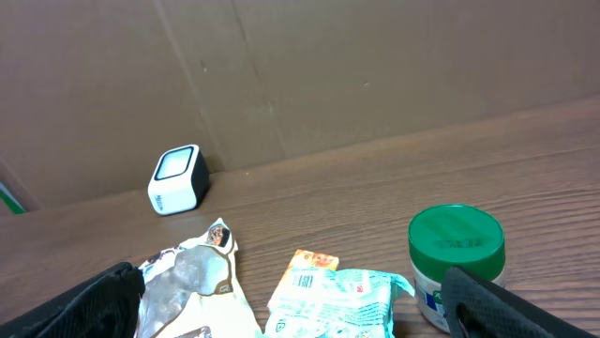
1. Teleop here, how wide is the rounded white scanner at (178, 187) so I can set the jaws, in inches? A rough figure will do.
5
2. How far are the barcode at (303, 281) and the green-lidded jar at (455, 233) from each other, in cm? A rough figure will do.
14
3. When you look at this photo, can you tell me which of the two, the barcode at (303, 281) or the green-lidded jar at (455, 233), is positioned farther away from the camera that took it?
barcode
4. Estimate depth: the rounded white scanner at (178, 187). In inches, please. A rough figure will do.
22
